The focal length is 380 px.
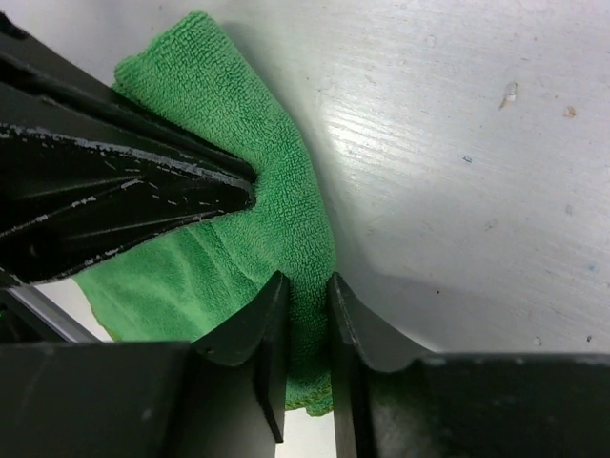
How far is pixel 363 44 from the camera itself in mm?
115

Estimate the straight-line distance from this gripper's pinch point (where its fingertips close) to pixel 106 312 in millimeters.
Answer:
168

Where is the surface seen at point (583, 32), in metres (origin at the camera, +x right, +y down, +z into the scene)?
(0.064, -0.048, 0.088)

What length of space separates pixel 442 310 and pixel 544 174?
5.8 centimetres

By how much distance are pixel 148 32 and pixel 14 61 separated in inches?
3.03

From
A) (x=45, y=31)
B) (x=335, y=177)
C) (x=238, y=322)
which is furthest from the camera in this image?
(x=45, y=31)

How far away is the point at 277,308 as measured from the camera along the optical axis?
0.347ft

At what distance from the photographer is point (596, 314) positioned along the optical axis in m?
0.11

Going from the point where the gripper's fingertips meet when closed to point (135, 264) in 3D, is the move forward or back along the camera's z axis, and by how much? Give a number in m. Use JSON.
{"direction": "forward", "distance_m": 0.047}

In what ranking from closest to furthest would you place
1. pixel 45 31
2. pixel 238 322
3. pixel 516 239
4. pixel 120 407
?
pixel 120 407 < pixel 238 322 < pixel 516 239 < pixel 45 31

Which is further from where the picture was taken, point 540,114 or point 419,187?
point 419,187

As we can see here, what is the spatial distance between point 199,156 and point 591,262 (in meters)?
0.12

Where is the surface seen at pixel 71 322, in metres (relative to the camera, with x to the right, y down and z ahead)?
(-0.224, 0.080, 0.343)

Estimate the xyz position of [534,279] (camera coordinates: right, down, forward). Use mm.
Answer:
(69, 14, 116)

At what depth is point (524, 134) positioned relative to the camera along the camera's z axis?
0.10 metres

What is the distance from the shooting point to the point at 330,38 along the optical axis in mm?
120

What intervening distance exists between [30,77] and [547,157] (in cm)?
13.9

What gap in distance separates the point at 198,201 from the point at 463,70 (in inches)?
3.57

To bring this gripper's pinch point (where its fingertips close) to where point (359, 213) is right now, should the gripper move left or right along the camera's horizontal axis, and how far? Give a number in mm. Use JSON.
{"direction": "right", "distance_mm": 19}

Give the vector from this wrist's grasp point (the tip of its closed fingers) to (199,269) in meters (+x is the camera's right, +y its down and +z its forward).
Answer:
(-0.049, -0.002, 0.019)

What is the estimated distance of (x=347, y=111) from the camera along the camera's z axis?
0.13 meters

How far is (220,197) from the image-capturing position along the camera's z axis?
0.13 meters

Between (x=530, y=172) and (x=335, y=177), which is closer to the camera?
(x=530, y=172)

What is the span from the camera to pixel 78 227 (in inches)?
4.82

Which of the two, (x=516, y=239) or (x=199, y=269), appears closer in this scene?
(x=516, y=239)

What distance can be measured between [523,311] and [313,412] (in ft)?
0.28

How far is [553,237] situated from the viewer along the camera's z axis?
10.8cm
